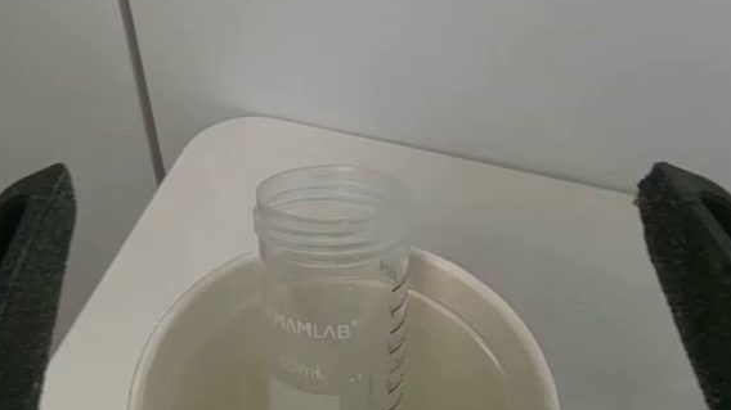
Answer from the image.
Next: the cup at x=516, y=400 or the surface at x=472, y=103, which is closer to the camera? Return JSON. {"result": "cup at x=516, y=400"}
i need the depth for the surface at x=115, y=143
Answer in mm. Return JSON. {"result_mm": 400}
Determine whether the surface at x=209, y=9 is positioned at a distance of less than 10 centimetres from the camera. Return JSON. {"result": false}
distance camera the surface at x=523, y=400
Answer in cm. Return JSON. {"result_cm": 15.7}
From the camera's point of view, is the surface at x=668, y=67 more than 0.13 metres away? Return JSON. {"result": true}
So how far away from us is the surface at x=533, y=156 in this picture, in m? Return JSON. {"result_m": 0.323}
